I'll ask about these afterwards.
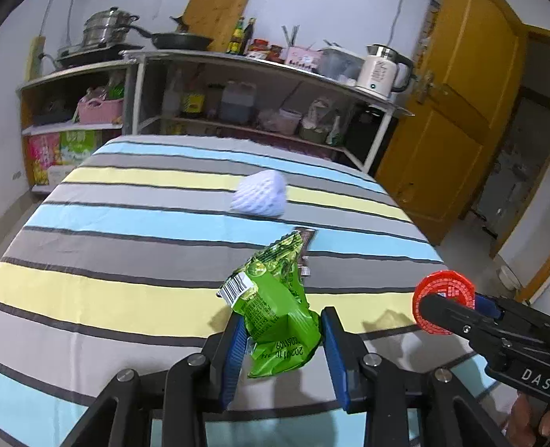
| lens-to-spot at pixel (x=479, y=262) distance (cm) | 162.1 |
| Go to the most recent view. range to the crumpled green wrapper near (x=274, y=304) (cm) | 10.5 |
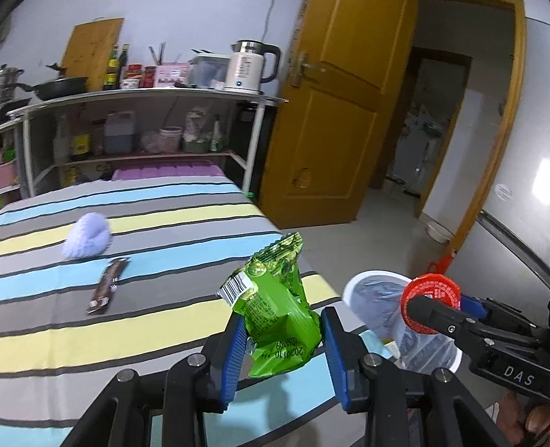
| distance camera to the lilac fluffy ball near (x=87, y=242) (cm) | 23.4 |
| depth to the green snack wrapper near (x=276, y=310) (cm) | 10.5 |
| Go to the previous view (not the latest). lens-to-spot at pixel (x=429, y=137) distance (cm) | 101.0 |
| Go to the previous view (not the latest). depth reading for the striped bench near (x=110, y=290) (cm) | 15.4 |
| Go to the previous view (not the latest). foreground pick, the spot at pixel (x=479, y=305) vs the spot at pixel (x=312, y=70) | spot at pixel (x=479, y=305) |
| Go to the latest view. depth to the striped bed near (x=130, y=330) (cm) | 18.5 |
